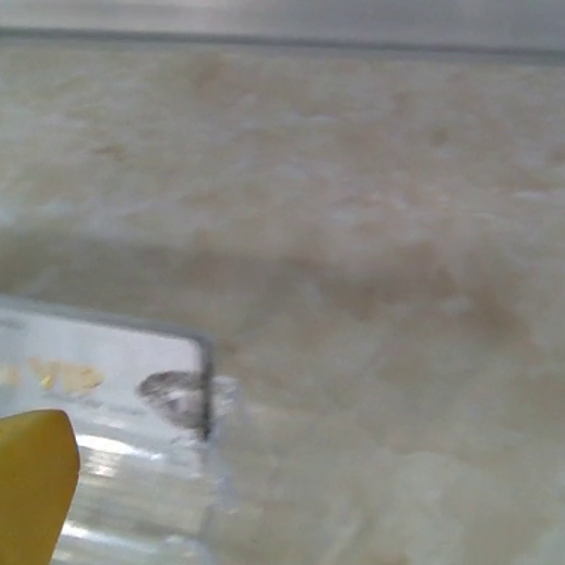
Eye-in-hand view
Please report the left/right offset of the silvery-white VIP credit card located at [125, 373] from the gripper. 7.8 cm to the left.
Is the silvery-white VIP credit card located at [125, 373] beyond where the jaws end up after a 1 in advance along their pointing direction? Yes.
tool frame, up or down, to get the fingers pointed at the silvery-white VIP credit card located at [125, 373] Down.
